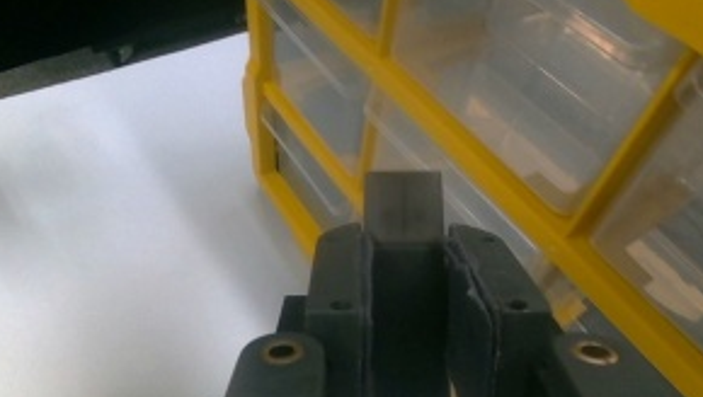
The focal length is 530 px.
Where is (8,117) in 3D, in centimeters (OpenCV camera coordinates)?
(-33.1, -7.8, 51.5)

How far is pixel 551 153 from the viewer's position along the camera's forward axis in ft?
0.622

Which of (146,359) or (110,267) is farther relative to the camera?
(110,267)

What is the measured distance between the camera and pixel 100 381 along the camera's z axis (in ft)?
1.165

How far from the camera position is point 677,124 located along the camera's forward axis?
5.70 inches

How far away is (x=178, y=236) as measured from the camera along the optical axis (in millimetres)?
439

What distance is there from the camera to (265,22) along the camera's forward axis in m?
0.355

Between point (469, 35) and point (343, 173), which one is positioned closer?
point (469, 35)

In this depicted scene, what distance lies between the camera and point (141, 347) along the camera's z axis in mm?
374

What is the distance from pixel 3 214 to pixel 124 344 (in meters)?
0.170

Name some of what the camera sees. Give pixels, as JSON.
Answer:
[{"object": "dark block", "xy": [403, 318]}]

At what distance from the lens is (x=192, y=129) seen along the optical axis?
0.523m

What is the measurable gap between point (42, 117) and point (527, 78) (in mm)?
491

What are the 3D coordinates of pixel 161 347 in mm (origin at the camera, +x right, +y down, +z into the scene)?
(-137, 108, 375)

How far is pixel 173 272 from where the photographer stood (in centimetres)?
41.6

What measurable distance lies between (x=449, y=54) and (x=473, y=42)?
15 millimetres

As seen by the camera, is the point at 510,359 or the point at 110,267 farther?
the point at 110,267

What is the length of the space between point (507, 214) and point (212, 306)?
26.4 centimetres
